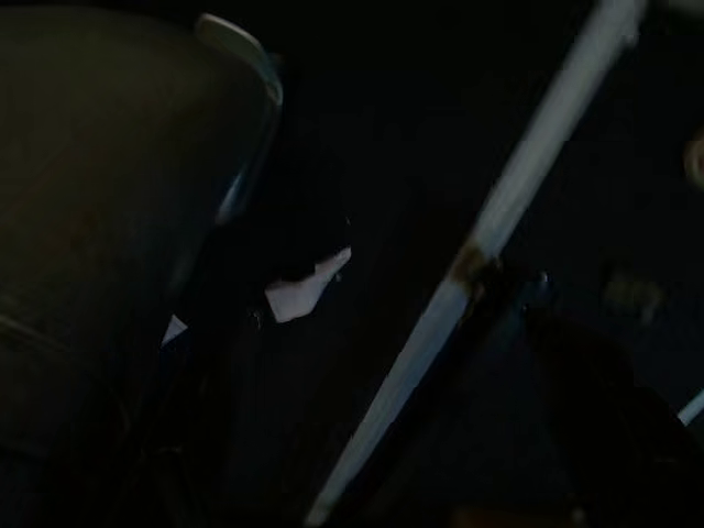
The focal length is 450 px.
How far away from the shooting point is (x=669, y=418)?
69mm

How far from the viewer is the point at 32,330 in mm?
90

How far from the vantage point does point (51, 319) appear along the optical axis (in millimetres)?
92

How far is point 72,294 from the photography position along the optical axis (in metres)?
0.10

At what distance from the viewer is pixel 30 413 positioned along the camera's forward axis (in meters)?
0.08

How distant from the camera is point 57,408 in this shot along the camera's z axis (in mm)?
84

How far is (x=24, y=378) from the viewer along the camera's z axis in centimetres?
8.6
